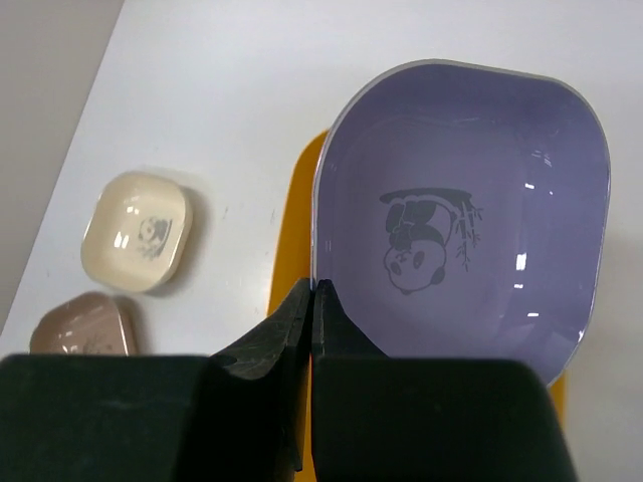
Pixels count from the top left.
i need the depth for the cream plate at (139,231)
Around 514 millimeters.
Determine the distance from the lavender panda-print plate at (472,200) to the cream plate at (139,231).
Around 463 millimeters.
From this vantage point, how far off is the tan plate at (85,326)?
Around 502 millimeters.
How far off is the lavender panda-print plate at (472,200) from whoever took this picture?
Around 174 millimeters.
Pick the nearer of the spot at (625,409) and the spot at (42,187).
The spot at (625,409).
